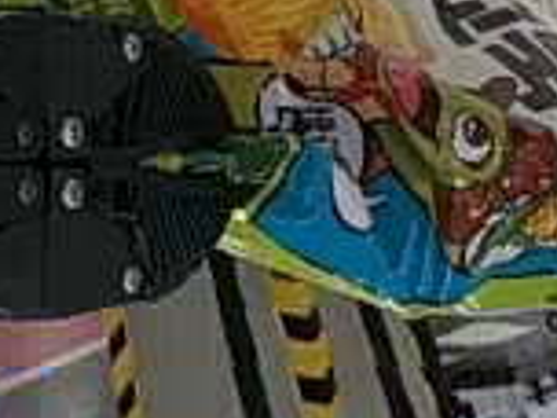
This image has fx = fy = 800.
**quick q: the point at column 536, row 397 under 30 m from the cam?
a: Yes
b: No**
a

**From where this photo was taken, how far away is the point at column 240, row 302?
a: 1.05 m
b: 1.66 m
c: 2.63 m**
b

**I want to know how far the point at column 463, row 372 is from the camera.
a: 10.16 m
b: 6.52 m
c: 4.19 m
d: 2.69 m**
a

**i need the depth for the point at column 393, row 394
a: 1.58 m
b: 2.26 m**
b

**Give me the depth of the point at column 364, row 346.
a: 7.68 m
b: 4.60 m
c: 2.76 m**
c

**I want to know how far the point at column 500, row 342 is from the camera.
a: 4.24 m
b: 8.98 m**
b

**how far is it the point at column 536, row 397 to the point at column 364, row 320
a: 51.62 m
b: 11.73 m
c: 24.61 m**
b

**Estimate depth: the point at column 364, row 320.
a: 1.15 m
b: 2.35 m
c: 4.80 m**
b

